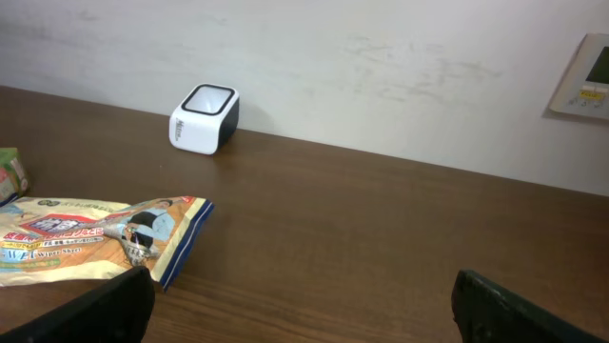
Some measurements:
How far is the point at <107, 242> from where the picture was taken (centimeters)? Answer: 27.8 cm.
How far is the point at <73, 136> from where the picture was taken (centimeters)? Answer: 53.6 cm.
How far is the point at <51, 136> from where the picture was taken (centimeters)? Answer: 52.6 cm.
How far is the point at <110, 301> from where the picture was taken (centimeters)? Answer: 7.4 cm.
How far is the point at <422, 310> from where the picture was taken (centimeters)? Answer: 30.7 cm.
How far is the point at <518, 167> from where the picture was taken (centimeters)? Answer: 60.1 cm.
